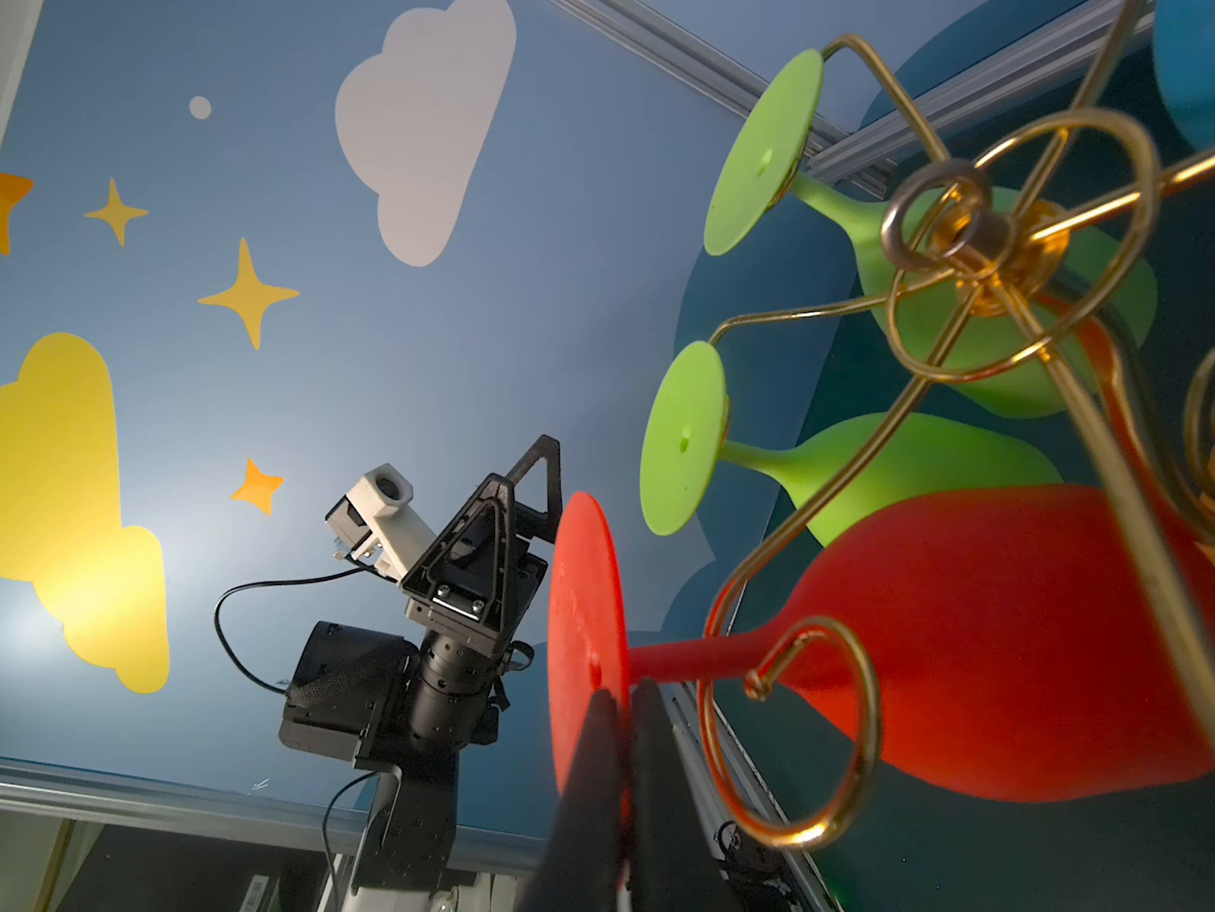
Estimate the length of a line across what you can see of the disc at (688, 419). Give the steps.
Actual span ≈ 7.4 cm
Edge pixels: (658, 533), (709, 344)
Span in the image = √((709 - 658)² + (533 - 344)²) = 196 px
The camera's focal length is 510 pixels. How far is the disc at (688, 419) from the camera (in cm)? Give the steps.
Depth = focal length · actual span / span in the image = 510 · 7.4 / 196 = 19.3 cm
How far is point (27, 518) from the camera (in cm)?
56.5
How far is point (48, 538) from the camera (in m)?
0.572
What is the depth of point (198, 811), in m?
0.620
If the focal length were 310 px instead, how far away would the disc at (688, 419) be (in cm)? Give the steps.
Depth = focal length · actual span / span in the image = 310 · 7.4 / 196 = 11.7 cm
